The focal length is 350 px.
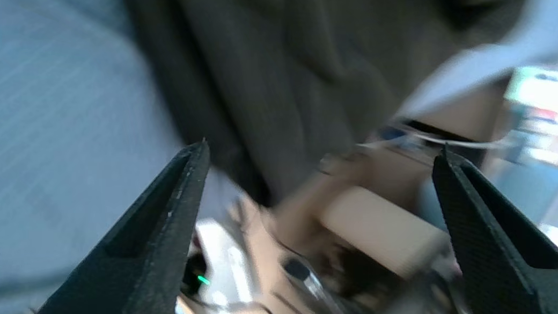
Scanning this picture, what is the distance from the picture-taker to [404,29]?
31.0cm

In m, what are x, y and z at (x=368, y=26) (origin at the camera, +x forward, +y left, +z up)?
(0.287, -0.074, 0.107)

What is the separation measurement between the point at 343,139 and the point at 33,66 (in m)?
0.229

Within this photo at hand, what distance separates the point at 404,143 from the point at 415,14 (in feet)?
3.614

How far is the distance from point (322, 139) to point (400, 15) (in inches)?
5.03

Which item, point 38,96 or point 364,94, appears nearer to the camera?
point 38,96

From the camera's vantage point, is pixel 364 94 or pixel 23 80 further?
pixel 364 94

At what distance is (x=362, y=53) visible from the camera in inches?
11.61

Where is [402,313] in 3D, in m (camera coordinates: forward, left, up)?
(0.420, -0.154, -0.195)

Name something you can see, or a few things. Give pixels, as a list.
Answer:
- garment (272, 69)

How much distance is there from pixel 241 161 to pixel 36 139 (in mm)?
124

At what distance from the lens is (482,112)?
1.105 metres

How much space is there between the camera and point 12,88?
0.186m

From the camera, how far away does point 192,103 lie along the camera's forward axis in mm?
219

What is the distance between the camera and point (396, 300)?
41.6 cm

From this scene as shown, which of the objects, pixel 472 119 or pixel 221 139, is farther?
pixel 472 119

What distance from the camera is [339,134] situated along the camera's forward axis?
1.020ft

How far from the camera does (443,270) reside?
0.445m
